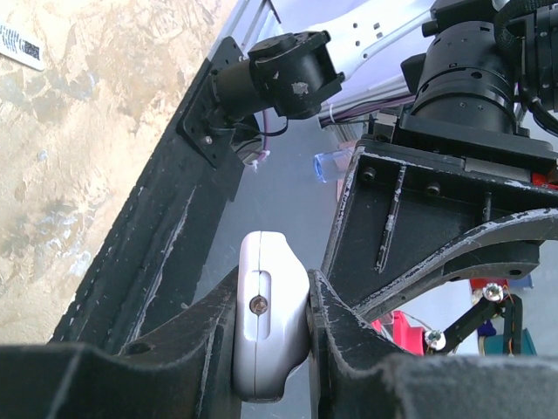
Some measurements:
Any idea how far the surface at (277, 97) is from the surface at (205, 23)?

Taking depth into account, the surface at (277, 97) and the surface at (205, 23) are 16.3 centimetres apart.

The surface at (277, 97) is how far from the camera?

Relative to the camera, the surface at (277, 97) sits at a depth of 41.2 centimetres.

How far does the surface at (205, 23) lie from the point of view of this shot?

From the lens, the surface at (205, 23) is about 48.2 centimetres away.

What is the depth value of the surface at (316, 145)?

The surface at (316, 145) sits 75.9 centimetres from the camera.

Estimate how far from the lens the surface at (101, 118) is.

The distance between the camera and the surface at (101, 118) comes out to 32.2 centimetres.

Find the depth of the surface at (5, 337).

Relative to the camera, the surface at (5, 337) sits at a depth of 23.4 centimetres.

What is the depth value of the surface at (484, 159)?

The surface at (484, 159) appears at a camera distance of 16.4 centimetres.

Range to the surface at (369, 106)?

In this image, the depth of the surface at (369, 106) is roughly 76.7 centimetres.

